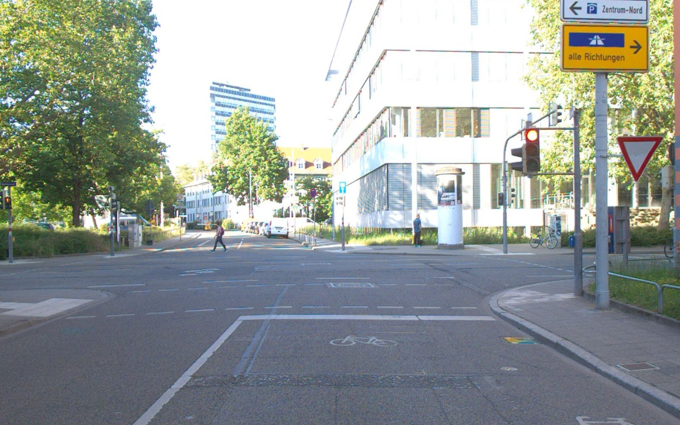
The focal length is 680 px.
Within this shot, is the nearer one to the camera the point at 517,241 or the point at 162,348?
the point at 162,348

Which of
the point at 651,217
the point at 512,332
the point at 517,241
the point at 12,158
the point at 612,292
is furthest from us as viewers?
the point at 651,217

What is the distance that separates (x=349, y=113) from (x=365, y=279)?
183 ft

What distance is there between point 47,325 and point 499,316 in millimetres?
7638

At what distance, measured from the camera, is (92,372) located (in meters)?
7.50

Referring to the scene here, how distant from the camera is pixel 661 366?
716 cm

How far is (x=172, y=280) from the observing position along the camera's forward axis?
62.5ft

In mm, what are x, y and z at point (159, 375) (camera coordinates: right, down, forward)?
(-1893, 1628, 7196)

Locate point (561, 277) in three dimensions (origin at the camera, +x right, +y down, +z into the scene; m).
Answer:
(6.01, 1.68, 18.22)

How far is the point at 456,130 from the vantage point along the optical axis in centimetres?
5310

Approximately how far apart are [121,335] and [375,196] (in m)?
43.7

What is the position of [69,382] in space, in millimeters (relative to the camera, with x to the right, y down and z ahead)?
(-2811, 1684, 7182)

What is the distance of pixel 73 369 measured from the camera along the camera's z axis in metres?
7.81

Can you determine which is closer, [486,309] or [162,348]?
[162,348]

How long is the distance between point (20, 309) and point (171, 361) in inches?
278

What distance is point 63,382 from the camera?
716 centimetres

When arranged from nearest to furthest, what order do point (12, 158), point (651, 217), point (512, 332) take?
point (512, 332), point (12, 158), point (651, 217)

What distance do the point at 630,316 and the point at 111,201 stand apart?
40050 millimetres

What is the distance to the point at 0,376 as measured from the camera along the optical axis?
7755 millimetres

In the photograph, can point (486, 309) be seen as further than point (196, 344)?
Yes

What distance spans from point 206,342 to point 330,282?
27.1ft

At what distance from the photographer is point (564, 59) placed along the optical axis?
10747 mm

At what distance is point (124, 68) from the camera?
110ft
